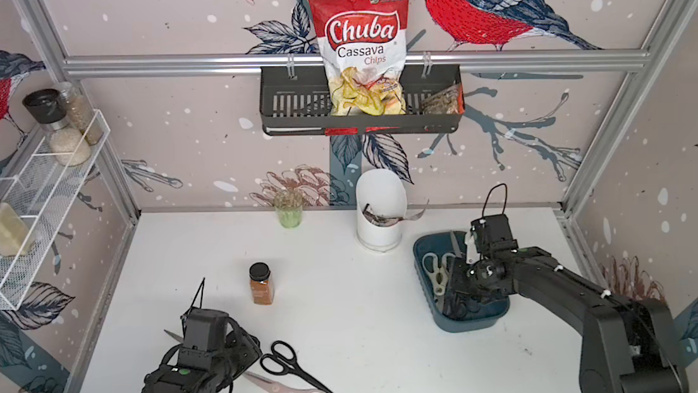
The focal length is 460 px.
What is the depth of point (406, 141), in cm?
115.1
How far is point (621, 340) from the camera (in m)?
0.514
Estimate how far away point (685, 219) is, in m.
0.879
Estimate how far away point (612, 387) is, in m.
0.504
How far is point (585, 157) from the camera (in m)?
1.147
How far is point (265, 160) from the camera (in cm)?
116.7
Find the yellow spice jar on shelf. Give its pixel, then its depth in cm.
(2, 226), 67.5 cm
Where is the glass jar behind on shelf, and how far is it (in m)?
(90, 128), 0.880 m
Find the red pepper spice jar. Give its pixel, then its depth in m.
(260, 271), 0.976 m
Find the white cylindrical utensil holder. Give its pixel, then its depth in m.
(384, 190), 1.071 m
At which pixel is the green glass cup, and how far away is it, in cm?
(289, 218), 114.7 cm
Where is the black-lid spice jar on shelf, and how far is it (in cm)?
(67, 146), 84.0 cm
